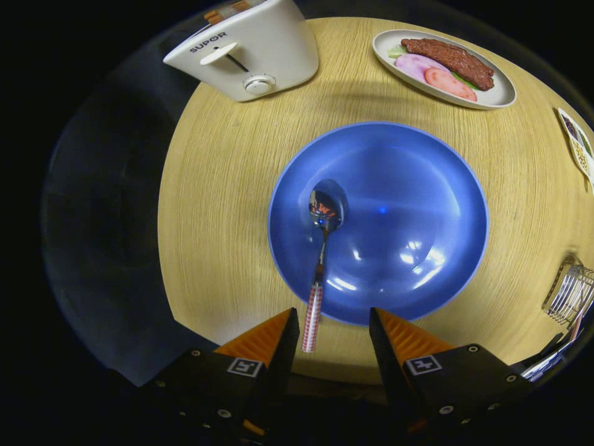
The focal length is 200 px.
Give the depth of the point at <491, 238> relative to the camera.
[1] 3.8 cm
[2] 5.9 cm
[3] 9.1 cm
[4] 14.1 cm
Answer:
4
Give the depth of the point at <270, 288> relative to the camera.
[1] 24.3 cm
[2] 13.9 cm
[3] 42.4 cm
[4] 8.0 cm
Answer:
1
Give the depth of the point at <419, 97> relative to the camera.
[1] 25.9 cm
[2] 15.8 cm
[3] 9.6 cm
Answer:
2
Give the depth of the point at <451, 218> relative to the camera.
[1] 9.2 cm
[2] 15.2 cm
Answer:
2
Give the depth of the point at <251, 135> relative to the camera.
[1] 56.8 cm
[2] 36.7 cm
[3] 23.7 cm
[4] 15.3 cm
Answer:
3
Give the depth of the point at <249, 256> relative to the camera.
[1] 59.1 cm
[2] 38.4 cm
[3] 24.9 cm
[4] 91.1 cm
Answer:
3
